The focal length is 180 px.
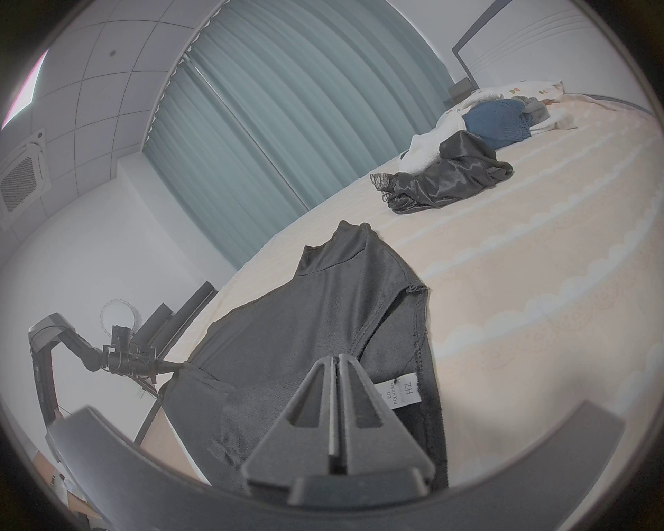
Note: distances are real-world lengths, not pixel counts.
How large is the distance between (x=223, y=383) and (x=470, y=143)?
49.0 centimetres

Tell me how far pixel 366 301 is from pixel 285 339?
0.384 feet

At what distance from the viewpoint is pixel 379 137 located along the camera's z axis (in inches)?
47.28

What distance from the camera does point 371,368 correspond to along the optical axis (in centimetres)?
12.0

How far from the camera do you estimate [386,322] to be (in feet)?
0.478

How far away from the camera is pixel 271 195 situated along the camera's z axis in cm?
169.3

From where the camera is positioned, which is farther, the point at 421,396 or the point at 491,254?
the point at 491,254

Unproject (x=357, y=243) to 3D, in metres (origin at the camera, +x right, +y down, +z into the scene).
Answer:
(0.042, -0.037, 0.290)

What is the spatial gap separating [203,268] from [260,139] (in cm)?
182.9

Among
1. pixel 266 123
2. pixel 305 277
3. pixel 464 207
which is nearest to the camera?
pixel 464 207

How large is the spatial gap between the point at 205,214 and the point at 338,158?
73.98 inches

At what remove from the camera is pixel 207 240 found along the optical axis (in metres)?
2.260

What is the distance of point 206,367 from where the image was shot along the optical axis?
288 millimetres

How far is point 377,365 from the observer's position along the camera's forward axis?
119 millimetres

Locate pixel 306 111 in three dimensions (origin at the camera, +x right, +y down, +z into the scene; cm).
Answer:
(-19.9, -125.1, 117.0)

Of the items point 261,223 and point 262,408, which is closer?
point 262,408

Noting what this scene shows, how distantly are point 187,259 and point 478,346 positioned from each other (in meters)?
2.837

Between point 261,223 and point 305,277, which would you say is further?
point 261,223

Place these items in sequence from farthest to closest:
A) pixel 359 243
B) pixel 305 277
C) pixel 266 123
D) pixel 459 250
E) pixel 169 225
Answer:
pixel 169 225, pixel 266 123, pixel 305 277, pixel 359 243, pixel 459 250

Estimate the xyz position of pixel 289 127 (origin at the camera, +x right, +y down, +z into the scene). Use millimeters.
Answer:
(-353, -1174, 1274)

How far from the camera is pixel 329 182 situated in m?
1.509

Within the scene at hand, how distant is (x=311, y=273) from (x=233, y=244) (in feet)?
7.666

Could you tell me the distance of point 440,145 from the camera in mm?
223
